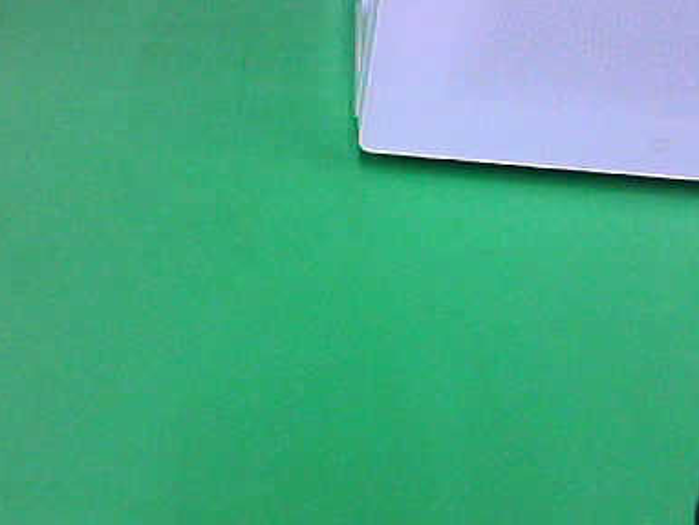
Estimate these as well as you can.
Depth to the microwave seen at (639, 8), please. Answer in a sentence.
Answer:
The microwave seen at (639, 8) lies at roughly 0.439 meters from the camera.
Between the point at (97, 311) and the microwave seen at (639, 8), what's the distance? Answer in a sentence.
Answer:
The 3D distance between the point at (97, 311) and the microwave seen at (639, 8) comes to 0.302 meters.
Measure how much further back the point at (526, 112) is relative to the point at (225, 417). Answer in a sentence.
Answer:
Along the optical axis, the point at (526, 112) lies beyond the point at (225, 417) by 0.079 meters.
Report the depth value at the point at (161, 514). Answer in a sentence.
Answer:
The z-distance from the camera to the point at (161, 514) is 0.377 meters.
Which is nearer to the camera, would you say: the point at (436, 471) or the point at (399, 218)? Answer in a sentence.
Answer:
Of the point at (436, 471) and the point at (399, 218), the one in front from the camera's view is the point at (436, 471).
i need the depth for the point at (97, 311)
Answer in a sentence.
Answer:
The point at (97, 311) has a depth from the camera of 0.444 meters.
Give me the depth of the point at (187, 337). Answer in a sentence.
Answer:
The camera is separated from the point at (187, 337) by 0.437 meters.
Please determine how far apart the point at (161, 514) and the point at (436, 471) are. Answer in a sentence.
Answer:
Taking depth into account, the point at (161, 514) and the point at (436, 471) are 0.119 meters apart.
